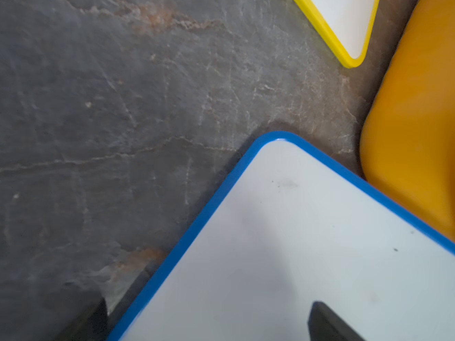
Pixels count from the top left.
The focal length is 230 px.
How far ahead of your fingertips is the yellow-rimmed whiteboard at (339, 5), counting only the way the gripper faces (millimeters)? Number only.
138
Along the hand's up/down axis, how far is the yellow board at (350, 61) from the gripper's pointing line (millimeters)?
up: 87
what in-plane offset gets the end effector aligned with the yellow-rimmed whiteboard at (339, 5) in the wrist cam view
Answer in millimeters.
right: 98 and up: 120
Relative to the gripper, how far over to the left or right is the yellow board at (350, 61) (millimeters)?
right: 113
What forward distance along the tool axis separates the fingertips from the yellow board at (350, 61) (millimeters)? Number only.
134
